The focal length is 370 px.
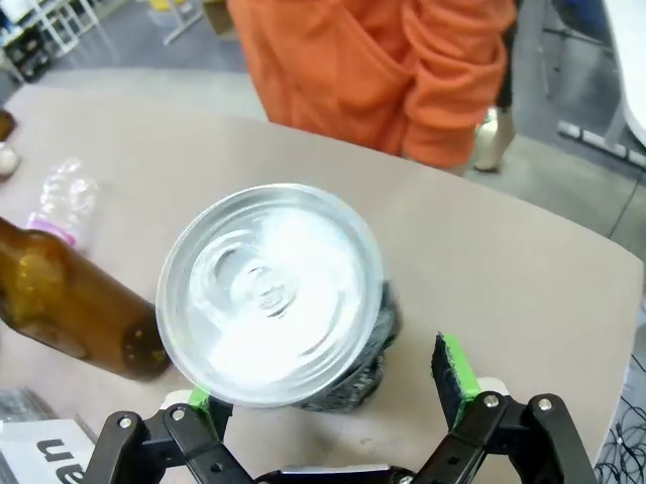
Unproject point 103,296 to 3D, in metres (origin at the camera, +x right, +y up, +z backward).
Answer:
(-0.113, -0.024, -0.163)

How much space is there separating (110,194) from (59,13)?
4.926 metres

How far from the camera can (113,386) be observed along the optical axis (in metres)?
0.221

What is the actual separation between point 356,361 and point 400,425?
13.0cm

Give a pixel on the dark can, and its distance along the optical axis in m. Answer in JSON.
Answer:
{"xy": [270, 292], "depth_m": 0.082}

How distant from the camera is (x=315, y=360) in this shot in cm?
7.6

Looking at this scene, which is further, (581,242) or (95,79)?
(95,79)

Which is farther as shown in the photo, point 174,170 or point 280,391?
point 174,170

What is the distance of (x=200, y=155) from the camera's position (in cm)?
31.5

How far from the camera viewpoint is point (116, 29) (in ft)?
10.209

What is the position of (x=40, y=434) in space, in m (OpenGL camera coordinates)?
(-0.185, -0.120, -0.165)

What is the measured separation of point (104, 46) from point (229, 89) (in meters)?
2.354

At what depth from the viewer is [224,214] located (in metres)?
0.092

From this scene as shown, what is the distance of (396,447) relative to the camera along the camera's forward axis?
17.4 centimetres

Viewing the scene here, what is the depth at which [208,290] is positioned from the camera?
8.5 cm

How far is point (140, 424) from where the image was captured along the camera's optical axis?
8.5cm

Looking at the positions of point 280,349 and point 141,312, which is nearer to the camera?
point 280,349

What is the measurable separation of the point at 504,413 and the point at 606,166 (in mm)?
1646
